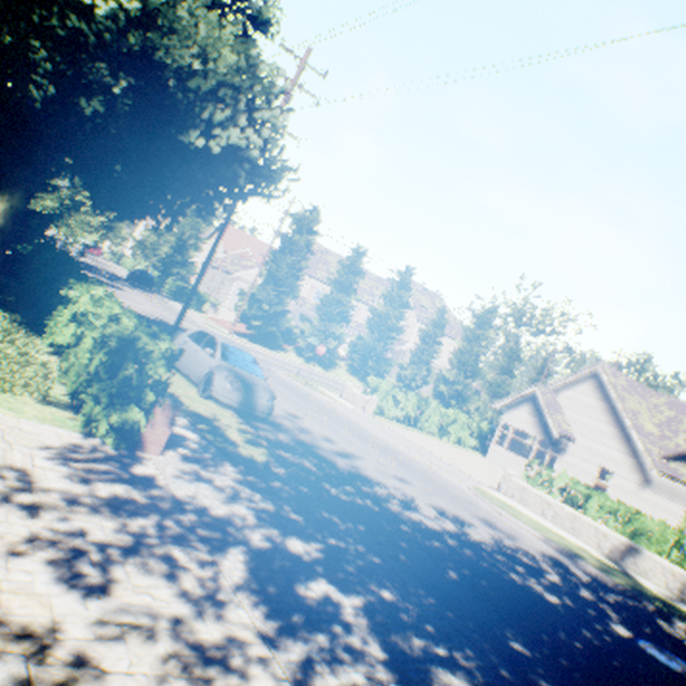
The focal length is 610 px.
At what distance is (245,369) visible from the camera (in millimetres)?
18059

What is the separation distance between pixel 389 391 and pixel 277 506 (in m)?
24.7

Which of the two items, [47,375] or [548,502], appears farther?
[548,502]

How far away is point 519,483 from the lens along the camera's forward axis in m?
23.7

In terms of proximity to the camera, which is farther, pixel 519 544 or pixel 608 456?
pixel 608 456

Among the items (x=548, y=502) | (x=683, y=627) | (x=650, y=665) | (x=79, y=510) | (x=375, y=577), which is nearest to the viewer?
(x=79, y=510)

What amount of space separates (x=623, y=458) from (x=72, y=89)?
29309mm

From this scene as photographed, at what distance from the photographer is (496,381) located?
63.7 meters

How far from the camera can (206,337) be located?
62.3 feet

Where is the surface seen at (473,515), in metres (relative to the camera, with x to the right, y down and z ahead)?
(3.77, 4.83, 17.48)

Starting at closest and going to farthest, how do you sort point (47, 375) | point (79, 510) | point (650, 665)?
point (79, 510)
point (650, 665)
point (47, 375)

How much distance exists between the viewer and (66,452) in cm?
930

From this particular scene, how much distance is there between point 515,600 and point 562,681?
2767 mm

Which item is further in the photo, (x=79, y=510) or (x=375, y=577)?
(x=375, y=577)

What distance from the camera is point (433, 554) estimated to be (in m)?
11.8

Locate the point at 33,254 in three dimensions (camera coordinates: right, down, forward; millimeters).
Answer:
(-11325, -3378, 23966)

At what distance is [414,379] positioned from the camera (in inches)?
2322

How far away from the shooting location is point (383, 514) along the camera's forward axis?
13290 mm

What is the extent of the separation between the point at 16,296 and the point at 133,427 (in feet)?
44.4

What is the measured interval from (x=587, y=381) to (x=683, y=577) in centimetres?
1759

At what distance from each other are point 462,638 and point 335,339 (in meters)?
44.9

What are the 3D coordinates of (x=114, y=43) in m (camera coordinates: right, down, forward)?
(-4.87, -6.51, 13.39)

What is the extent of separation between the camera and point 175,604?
6425mm
